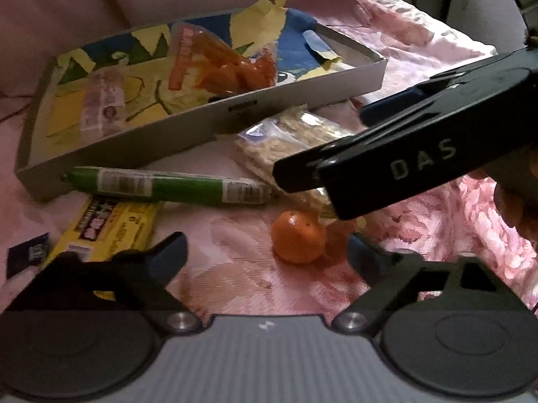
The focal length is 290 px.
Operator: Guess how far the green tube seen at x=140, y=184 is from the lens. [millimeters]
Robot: Maybe 168 millimeters.
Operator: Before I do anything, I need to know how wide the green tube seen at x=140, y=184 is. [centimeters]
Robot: It measures about 1.8 centimeters.
